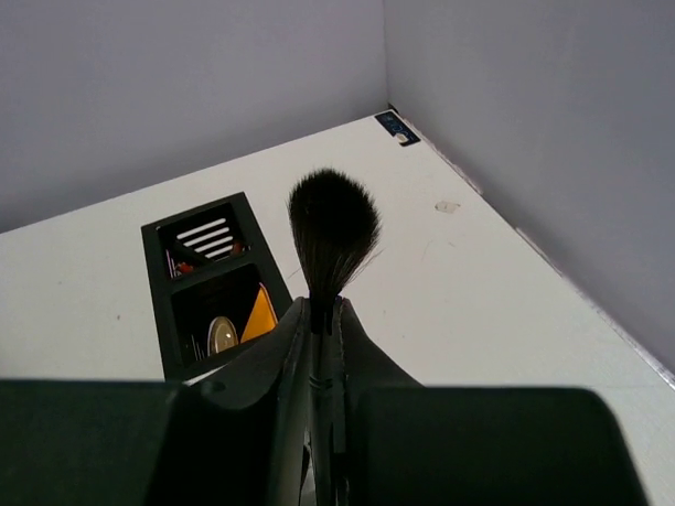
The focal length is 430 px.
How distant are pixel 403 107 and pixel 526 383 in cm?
53.2

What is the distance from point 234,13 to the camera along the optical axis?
0.629 meters

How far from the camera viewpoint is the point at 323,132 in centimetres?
74.4

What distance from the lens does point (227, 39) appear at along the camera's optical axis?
0.648 metres

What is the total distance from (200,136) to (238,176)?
0.112m

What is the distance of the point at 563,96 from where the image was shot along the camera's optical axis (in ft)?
1.403

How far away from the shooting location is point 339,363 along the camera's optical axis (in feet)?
0.297

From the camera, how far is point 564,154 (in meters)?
0.451

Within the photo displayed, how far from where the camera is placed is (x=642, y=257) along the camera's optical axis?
40.0 cm

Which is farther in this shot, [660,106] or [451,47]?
[451,47]

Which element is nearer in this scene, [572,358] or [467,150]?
[572,358]

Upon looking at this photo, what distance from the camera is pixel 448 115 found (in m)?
0.637

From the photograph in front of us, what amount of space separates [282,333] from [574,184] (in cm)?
44.2

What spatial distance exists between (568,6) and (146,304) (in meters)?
0.545

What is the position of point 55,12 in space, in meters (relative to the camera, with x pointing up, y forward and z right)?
(0.305, 0.552, -0.357)

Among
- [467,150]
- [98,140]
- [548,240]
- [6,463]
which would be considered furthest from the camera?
[98,140]

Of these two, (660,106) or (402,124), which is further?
(402,124)

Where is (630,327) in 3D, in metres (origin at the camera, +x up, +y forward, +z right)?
(-0.078, 0.440, 0.304)

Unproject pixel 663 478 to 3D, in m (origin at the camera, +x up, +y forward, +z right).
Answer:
(-0.183, 0.340, 0.264)

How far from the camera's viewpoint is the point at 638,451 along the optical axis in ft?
1.167

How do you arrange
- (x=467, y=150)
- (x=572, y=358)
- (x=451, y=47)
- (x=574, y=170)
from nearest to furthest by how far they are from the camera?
(x=572, y=358), (x=574, y=170), (x=451, y=47), (x=467, y=150)

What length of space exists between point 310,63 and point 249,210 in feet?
1.319

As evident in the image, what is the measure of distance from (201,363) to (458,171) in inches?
19.20
